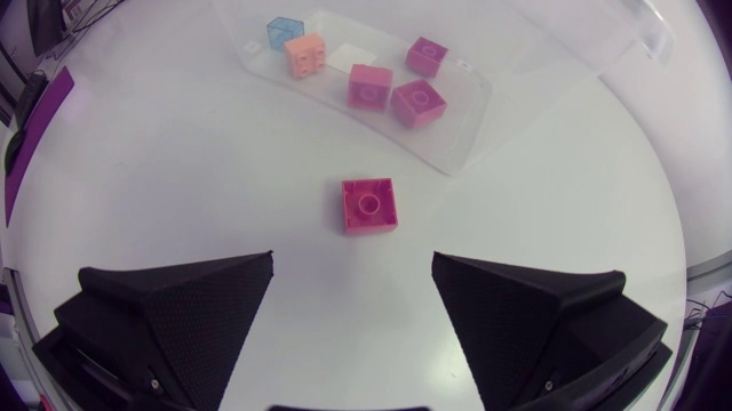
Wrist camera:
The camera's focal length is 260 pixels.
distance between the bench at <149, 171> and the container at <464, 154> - 27.8 cm
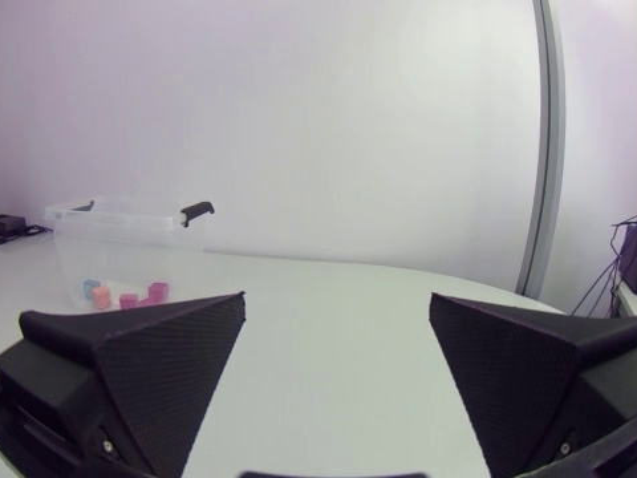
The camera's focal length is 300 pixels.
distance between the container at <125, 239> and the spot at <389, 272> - 59.3 cm
